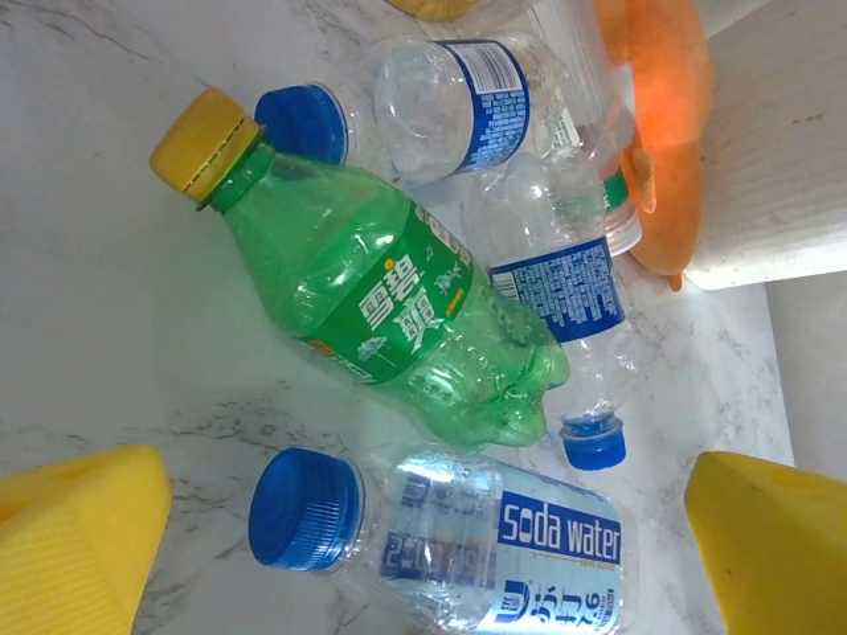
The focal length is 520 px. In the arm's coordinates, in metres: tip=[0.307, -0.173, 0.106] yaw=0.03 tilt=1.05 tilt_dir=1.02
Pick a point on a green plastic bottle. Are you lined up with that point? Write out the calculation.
Green plastic bottle: pixel (357, 271)
Spot straight below the gripper: (217, 472)
Gap right in the image ≈ 0.013 m
Gap up in the image ≈ 0.056 m
Image right, in the arm's axes = (cos(yaw), sin(yaw)) = (cos(0.03), sin(0.03)) = (1.000, 0.030)
Image up, in the arm's axes = (-sin(yaw), cos(yaw)) = (-0.030, 1.000)
Move = gap right · image right + gap up · image up = 0.013 · (1.000, 0.030) + 0.056 · (-0.030, 1.000) = (0.011, 0.056) m
Target = tip + move = (0.307, -0.173) + (0.011, 0.056) = (0.318, -0.117) m
Length of the move = √(0.011² + 0.056²) = 0.057 m
Lined up (within 0.02 m)? 0.057 ≥ 0.02, so no
